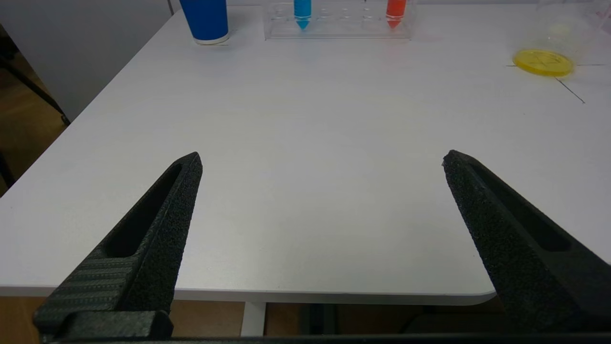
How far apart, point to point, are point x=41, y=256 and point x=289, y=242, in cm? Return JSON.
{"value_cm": 18.6}

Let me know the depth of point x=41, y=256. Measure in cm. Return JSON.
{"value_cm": 22.9}

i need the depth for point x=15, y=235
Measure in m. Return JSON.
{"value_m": 0.243}

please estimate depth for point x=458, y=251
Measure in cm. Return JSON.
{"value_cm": 22.5}

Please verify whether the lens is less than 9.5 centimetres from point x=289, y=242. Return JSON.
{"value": false}

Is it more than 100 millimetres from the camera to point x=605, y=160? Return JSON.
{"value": true}

